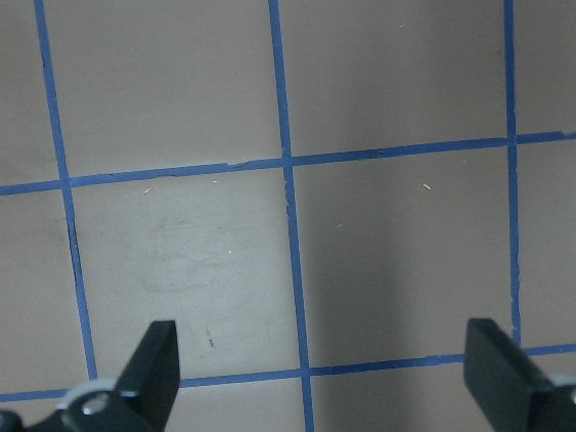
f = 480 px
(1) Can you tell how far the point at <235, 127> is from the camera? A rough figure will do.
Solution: roughly 51 cm
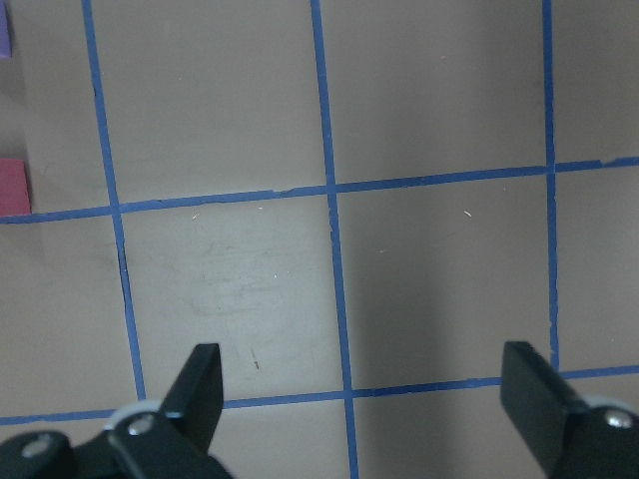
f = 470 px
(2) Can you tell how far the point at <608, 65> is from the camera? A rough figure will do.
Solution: roughly 50 cm
